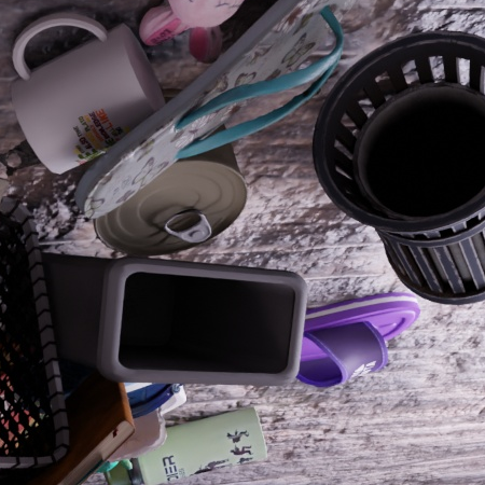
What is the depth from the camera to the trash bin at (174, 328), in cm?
88.3
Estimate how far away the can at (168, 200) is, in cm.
81.3
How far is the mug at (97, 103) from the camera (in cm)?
70.5
